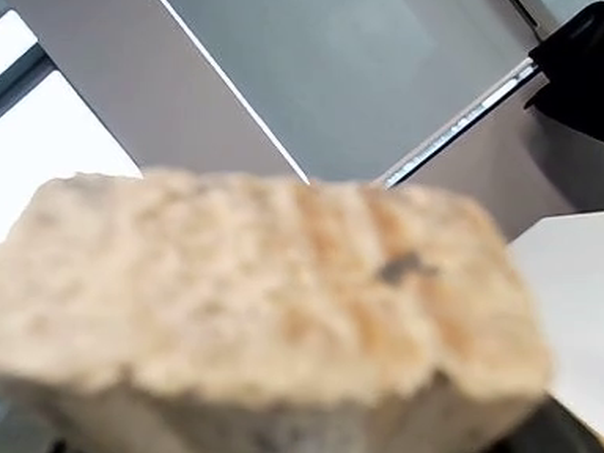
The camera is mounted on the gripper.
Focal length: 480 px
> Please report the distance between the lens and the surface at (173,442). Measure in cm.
~5.0 cm
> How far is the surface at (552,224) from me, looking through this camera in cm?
~94.6 cm
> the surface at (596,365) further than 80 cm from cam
no
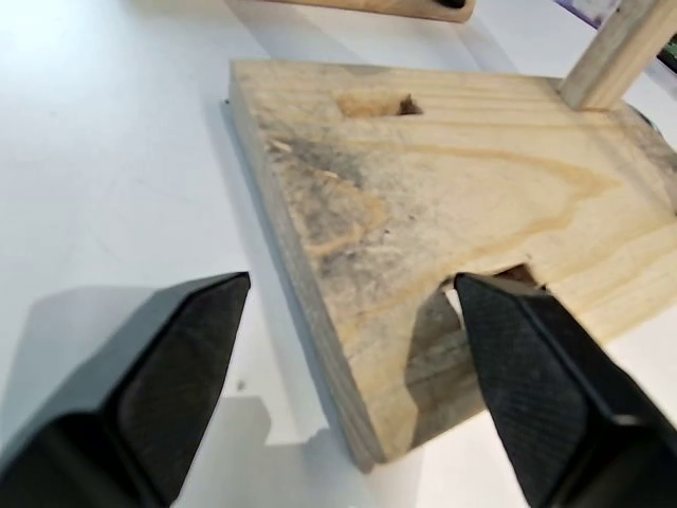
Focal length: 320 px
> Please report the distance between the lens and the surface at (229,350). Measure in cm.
~8.6 cm
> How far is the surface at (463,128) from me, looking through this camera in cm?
~15.1 cm
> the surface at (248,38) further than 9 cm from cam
yes
